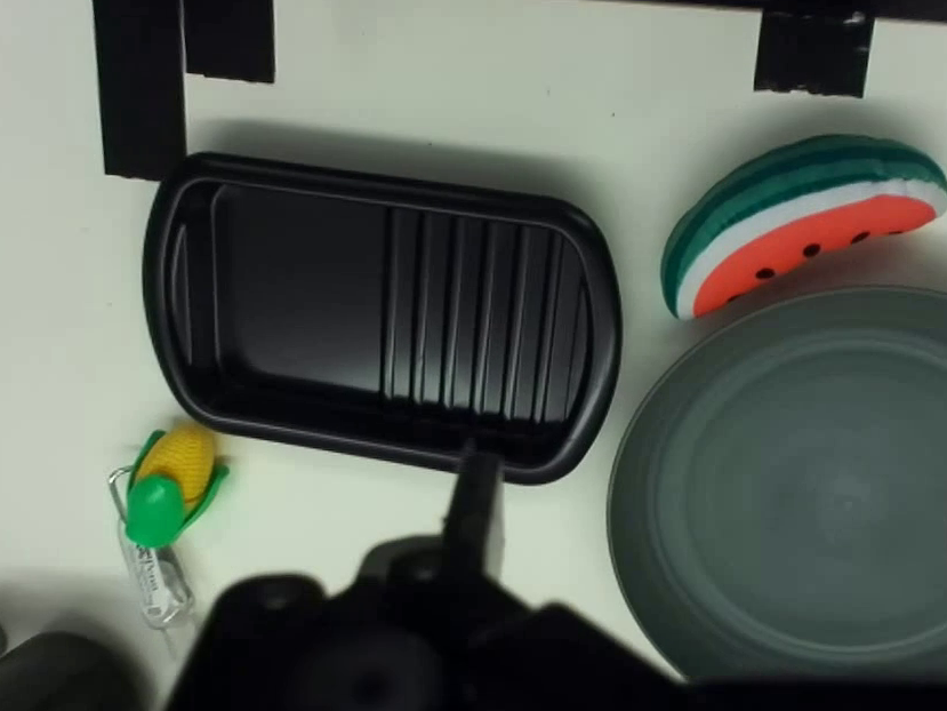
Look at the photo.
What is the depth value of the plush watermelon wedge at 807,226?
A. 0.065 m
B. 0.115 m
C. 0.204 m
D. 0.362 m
D
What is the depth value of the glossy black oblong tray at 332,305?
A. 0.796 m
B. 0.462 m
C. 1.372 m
B
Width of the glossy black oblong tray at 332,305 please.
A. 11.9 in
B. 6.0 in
B
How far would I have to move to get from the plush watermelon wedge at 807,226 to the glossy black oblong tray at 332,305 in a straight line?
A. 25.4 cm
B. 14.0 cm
A
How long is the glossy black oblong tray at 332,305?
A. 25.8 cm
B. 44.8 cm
A
